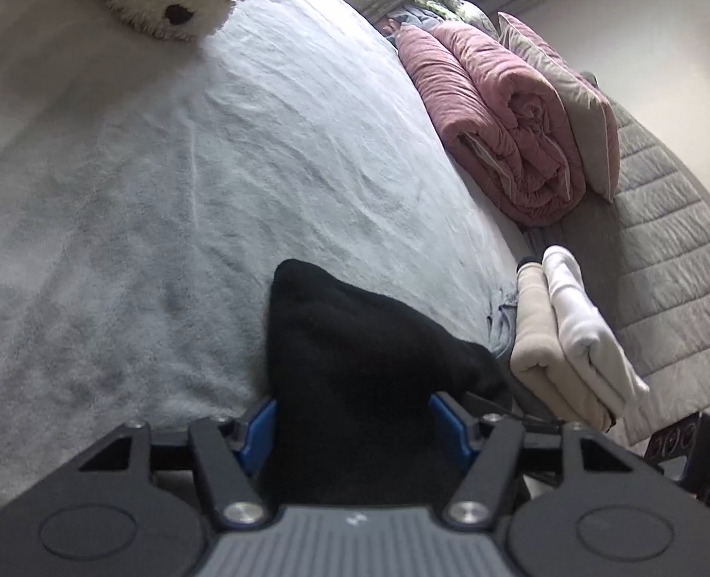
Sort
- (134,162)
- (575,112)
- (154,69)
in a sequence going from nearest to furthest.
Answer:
(134,162) < (154,69) < (575,112)

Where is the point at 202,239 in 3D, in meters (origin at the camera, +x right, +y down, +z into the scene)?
(-0.067, -0.022, 0.159)

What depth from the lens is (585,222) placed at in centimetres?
98.4

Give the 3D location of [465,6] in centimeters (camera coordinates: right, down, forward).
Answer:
(51.6, -134.3, 140.5)

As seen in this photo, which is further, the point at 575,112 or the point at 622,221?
the point at 622,221

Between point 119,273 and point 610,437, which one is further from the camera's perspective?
point 610,437

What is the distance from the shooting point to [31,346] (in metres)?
0.082

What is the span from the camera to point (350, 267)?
0.249m

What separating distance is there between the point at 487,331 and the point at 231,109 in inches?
13.41

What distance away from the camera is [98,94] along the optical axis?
0.461 ft

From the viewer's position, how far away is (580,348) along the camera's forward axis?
335mm

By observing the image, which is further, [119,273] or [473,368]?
[473,368]

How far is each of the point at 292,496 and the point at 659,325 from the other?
3.306 feet

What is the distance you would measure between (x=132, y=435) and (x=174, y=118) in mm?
169

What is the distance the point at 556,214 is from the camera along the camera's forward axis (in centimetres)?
102.1

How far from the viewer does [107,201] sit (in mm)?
127

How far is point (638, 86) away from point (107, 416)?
6.151ft

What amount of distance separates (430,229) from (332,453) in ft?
1.034

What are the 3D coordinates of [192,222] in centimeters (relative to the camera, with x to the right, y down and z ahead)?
(-7.2, -3.0, 15.9)

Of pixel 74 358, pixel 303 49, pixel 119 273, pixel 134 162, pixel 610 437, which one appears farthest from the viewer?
pixel 610 437

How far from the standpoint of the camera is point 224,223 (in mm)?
175

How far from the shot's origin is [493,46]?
82.9cm

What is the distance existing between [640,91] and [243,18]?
5.305ft
